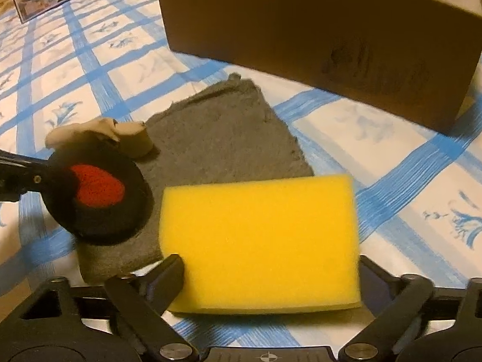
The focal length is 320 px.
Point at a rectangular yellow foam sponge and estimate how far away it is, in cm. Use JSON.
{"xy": [274, 245], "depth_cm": 13.6}
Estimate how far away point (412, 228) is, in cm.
19.8
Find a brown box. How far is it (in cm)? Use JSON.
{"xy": [385, 29], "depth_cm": 21.9}
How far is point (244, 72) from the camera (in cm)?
32.4
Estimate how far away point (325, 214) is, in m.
0.14
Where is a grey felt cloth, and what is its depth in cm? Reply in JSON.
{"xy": [223, 134], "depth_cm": 24.9}
